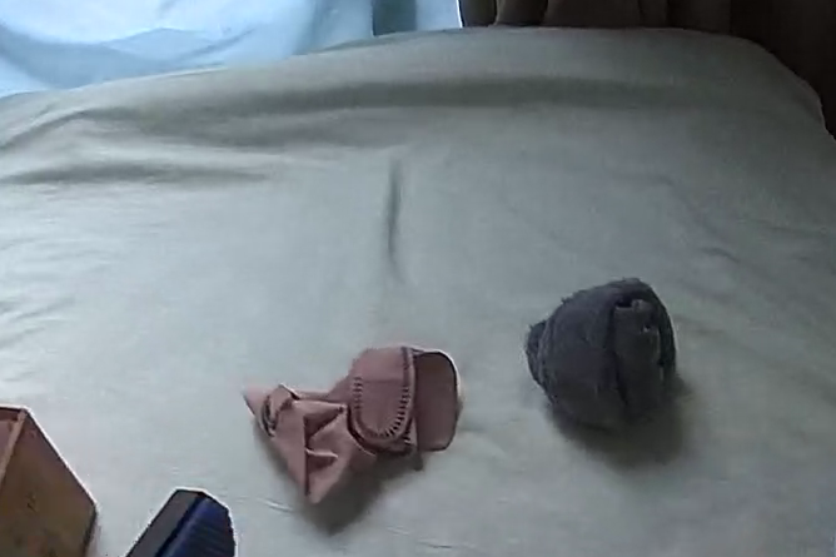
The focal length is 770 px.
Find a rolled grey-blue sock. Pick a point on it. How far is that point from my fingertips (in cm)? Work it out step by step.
Where the fingertips would meet: pixel (529, 498), depth ≈ 12.9 cm
Rolled grey-blue sock: pixel (606, 351), depth ≈ 40.6 cm
Forward = object depth - fingertip depth = 40.6 - 12.9 = 27.7 cm
Right of the fingertips ≈ 4.3 cm
Down from the fingertips ≈ -0.2 cm
Straight-line distance = sqrt(forward^2 + right^2 + down^2) = sqrt(27.7^2 + 4.3^2 + (-0.2)^2) = 28.0 cm
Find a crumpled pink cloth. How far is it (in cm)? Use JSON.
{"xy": [359, 418], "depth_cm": 41.9}
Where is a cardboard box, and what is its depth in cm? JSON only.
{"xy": [23, 535], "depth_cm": 32.2}
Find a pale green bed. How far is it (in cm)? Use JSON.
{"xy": [228, 235], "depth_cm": 59.0}
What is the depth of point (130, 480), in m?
0.42
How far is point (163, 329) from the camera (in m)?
0.52
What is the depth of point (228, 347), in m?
0.50
